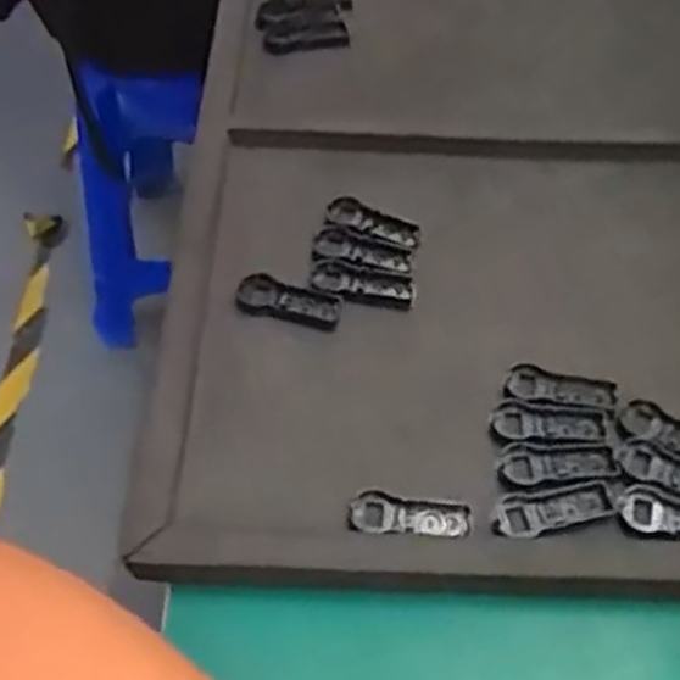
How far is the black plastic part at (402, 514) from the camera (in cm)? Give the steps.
Endpoints: (348, 510), (469, 517)
Physical size ≈ 5.4 cm
Size in the image = √((469 - 348)² + (517 - 510)²) = 121 px
Focal length ≈ 960 px
Distance from the camera = focal length × physical size / size in the image = 960 × 5.4 / 121 = 42.8 cm
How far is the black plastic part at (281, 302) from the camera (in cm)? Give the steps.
Endpoints: (236, 290), (340, 312)
Physical size ≈ 5.5 cm
Size in the image = √((340 - 236)² + (312 - 290)²) = 106 px
Distance from the camera = focal length × physical size / size in the image = 960 × 5.5 / 106 = 49.8 cm
